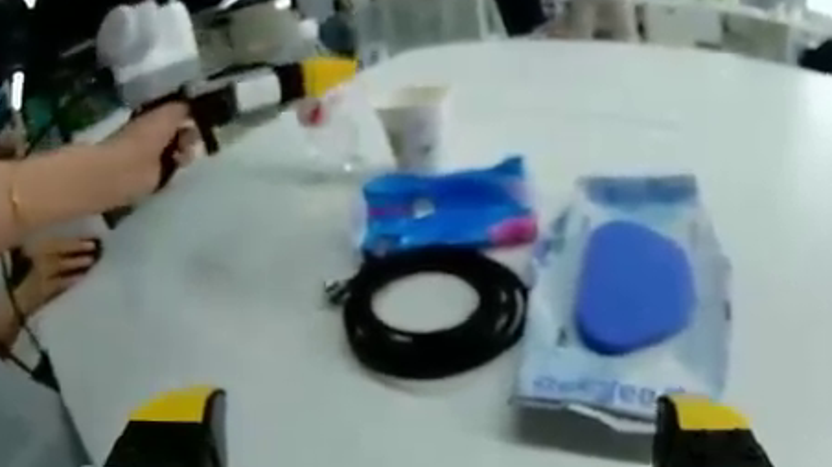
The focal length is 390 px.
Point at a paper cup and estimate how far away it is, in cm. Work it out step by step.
Location: (411, 114)
Opposite edges: (383, 129), (442, 129)
Size in the image = 442 - 383 = 59 px
Actual size: about 5.4 cm
Distance from the camera = focal length * actual size / size in the image = 390 * 5.4 / 59 = 35.7 cm
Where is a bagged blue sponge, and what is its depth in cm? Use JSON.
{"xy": [637, 298], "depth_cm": 19.9}
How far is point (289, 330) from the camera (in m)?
0.25
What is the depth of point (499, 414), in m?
0.17
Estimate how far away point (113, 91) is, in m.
0.20
